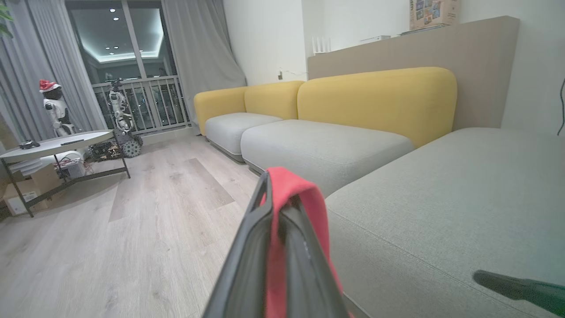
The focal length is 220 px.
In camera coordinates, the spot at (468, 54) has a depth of 43.5 in.
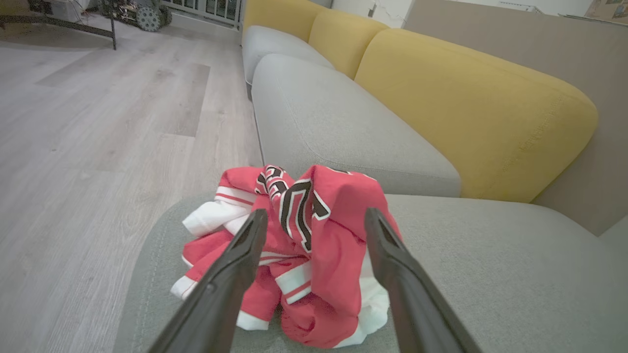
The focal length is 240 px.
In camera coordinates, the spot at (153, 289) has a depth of 10.2 in.
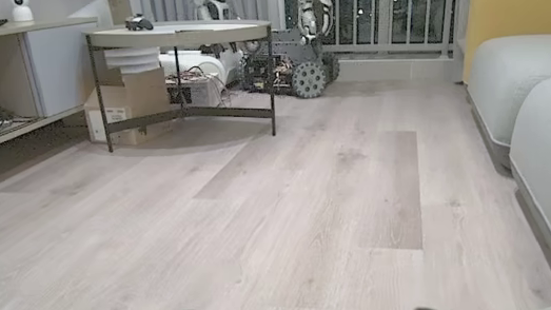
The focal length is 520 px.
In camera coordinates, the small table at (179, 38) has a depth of 87.8 in.
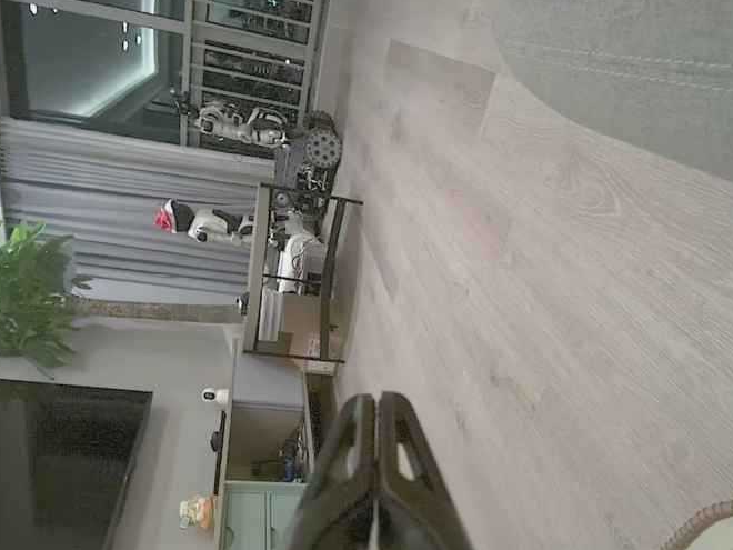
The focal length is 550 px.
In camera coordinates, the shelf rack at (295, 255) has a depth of 130.6 in.
